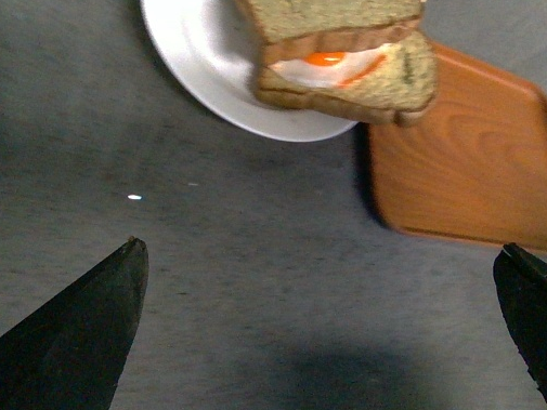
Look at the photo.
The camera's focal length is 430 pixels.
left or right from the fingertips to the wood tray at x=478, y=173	right
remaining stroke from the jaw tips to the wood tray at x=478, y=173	0.296 metres
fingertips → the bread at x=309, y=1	0.259 metres
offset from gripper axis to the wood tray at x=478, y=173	0.194 metres right; 0.157 metres down
